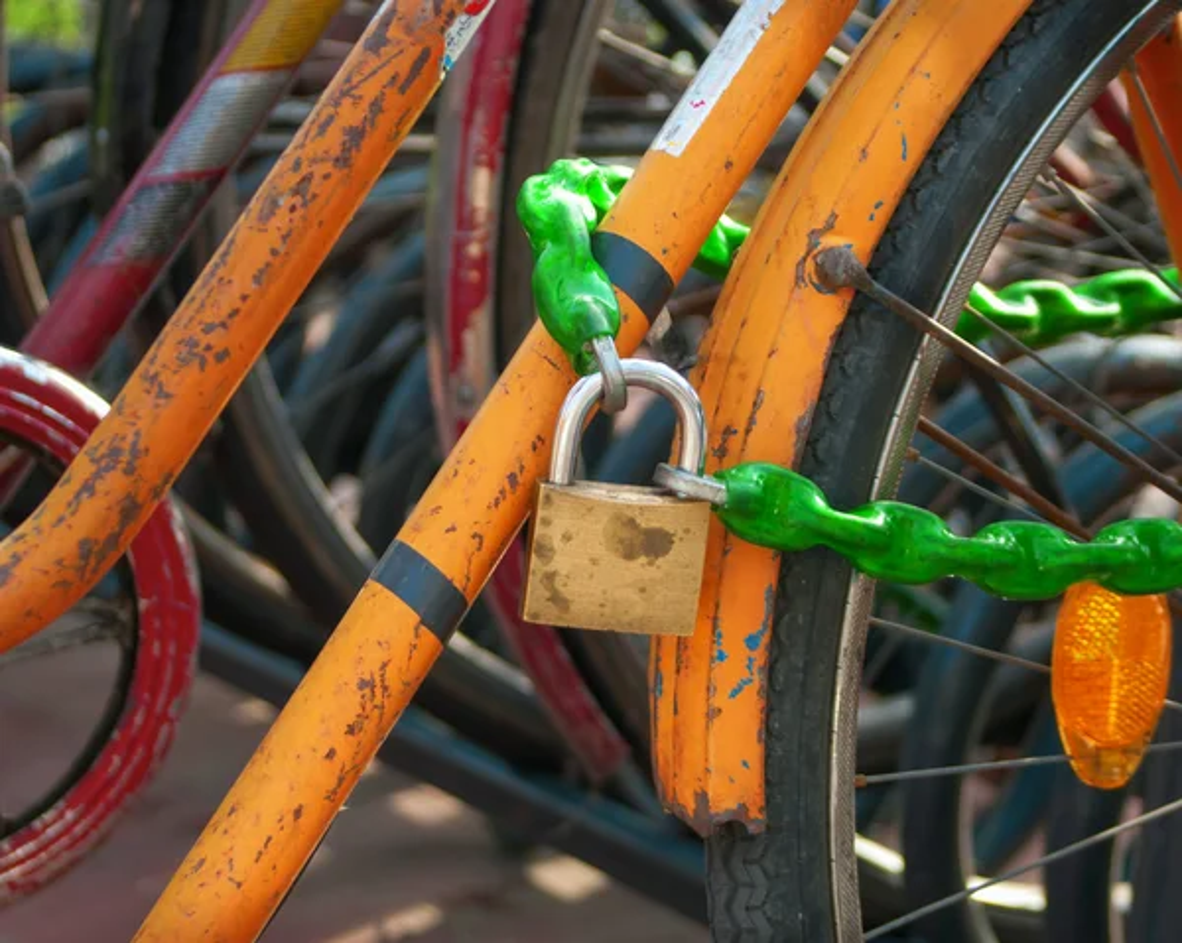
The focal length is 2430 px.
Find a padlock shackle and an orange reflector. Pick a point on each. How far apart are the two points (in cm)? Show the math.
Padlock shackle: pixel (645, 380), depth ≈ 72.4 cm
Orange reflector: pixel (1110, 680), depth ≈ 78.5 cm
Offset across the image ≈ 17.8 cm
Depth offset = 78.5 - 72.4 = 6.1 cm
Straight-line distance = sqrt(offset across the image^2 + depth offset^2) = sqrt(17.8^2 + 6.1^2) = 18.8 cm
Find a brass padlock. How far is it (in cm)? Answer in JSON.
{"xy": [619, 528], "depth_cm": 71.4}
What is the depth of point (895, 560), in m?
0.745
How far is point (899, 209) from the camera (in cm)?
77.5
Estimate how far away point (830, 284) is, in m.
0.764
